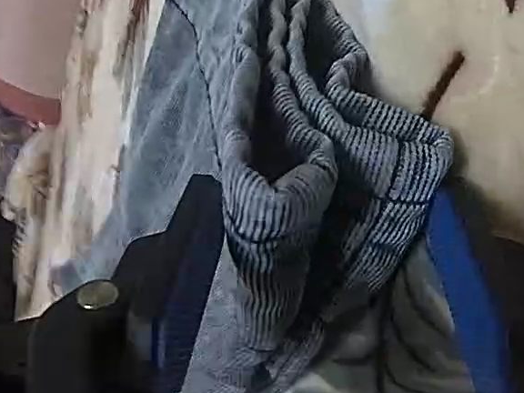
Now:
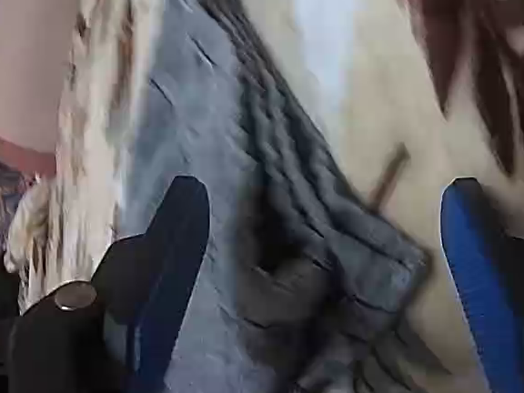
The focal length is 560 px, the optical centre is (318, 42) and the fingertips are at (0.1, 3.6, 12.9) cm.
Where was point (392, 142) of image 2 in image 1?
[446, 44]
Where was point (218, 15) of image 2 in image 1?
out of view
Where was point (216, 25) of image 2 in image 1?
out of view
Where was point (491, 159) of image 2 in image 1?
out of view
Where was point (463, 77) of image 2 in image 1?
out of view
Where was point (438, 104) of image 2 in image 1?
out of view
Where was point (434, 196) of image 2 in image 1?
[488, 102]
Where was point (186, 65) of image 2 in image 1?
out of view
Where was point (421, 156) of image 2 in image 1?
[478, 60]
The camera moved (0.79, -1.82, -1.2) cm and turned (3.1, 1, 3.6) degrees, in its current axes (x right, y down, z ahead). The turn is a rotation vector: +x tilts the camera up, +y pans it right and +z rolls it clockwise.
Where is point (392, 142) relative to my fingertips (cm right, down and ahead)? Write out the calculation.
Same point in image 1: (446, 44)
Lens distortion: small
With the camera's turn undone = (446, 44) rotated by (-3.1, -1, -3.6) degrees = (437, 67)
Disparity in y = 67 − 142 = -75 px
Pixels from centre = 67 − 42 = 25 px
Depth = (focal length × move down − pixels from centre × move ahead) ÷ disparity = (560 × (-1.82) − 25 × (-1.2)) ÷ (-75) = (-1019.2 − (-30)) ÷ (-75) = -989.2 ÷ (-75) = 13.2 cm
Right of the camera = (x − centre x) × depth ÷ focal length = (392 − 318) × 13.2 ÷ 560 = 1.7 cm
Down from the camera = (y − centre y) × depth ÷ focal length = (142 − 42) × 13.2 ÷ 560 = 2.4 cm
From the fingertips = (right, down, depth) − fingertips = (1.7, 2.4, 13.2) − (0.1, 3.6, 12.9) = (1.6, -1.2, 0.3) cm
Between the fingers? maybe
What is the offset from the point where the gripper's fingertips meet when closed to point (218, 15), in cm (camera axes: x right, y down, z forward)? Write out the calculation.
Same point in image 1: out of view, so can't triangulate
Depth by eye ≈ 18.7 cm
Right of the camera = (x − centre x) × depth ÷ focal length = (218 − 318) × 18.7 ÷ 560 = -3.3 cm
Down from the camera = (y − centre y) × depth ÷ focal length = (15 − 42) × 18.7 ÷ 560 = -0.9 cm
From the fingertips = (right, down, depth) − fingertips = (-3.3, -0.9, 18.7) − (0.1, 3.6, 12.9) = (-3.4, -4.5, 5.8) cm
Between the fingers? no
